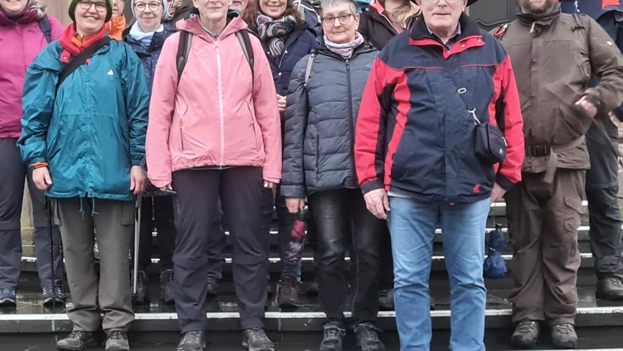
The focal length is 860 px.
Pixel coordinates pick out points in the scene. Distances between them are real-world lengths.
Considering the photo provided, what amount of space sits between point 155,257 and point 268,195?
1.53 metres

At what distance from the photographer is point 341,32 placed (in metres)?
4.76

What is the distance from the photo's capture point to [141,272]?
5.60 m

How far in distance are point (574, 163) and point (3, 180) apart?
3.48 metres

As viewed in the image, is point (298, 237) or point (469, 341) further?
point (298, 237)

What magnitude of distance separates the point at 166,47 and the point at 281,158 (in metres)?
0.89

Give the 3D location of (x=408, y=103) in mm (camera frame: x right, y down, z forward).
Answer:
(490, -367, 4377)

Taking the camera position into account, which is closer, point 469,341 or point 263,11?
point 469,341

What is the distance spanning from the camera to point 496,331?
17.1 ft

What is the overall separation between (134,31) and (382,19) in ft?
5.33

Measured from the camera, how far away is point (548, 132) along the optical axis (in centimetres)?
482

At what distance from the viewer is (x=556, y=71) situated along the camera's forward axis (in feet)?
15.7

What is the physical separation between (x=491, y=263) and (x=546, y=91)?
1011mm

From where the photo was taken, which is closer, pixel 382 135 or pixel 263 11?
pixel 382 135

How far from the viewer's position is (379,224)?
15.8 ft

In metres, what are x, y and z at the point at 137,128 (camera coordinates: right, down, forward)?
(-0.99, -0.27, 4.89)

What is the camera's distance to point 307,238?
6.17 meters

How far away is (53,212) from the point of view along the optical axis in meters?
4.97

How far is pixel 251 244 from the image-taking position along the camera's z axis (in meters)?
4.82

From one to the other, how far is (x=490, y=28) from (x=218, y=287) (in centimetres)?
477

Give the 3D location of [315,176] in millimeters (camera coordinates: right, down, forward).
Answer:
(19, 6, 4723)
